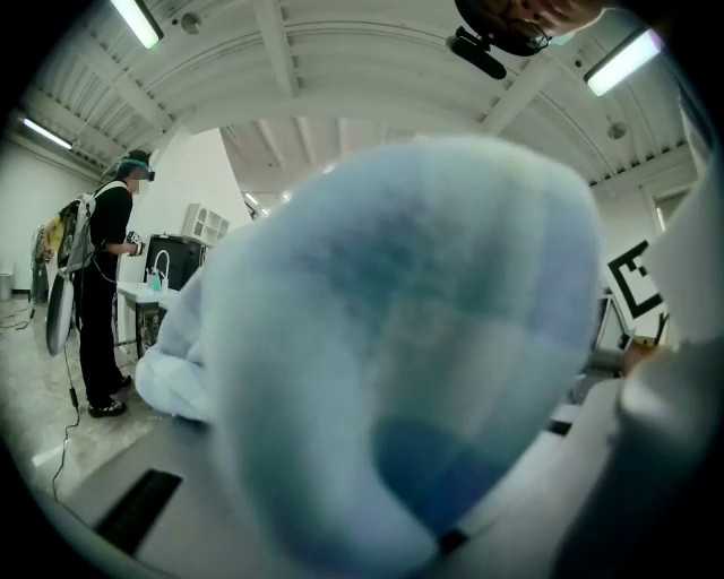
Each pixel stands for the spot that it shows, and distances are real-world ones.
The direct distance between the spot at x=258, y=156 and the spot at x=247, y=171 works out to 0.87 m.
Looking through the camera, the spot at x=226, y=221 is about 3.25 m away.
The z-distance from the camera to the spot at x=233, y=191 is 3.26 m.
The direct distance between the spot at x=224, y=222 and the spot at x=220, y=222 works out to 0.19 m.
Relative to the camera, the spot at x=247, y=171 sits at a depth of 5.30 m.
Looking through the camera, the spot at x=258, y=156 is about 4.88 m away.
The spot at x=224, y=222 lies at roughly 3.17 m from the camera.
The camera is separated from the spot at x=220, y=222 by 3.00 m.
